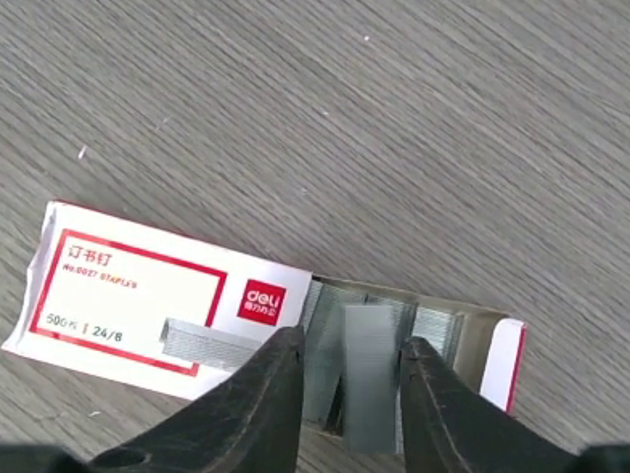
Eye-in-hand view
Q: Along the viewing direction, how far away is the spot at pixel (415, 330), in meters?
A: 0.164 meters
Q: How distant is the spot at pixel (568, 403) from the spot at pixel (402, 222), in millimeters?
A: 66 millimeters
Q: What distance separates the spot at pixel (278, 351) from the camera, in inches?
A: 5.1 inches
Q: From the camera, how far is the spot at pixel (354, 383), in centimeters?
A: 15.4 centimeters
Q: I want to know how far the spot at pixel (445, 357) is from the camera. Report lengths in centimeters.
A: 16.3 centimeters
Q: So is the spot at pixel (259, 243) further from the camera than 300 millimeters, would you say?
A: No
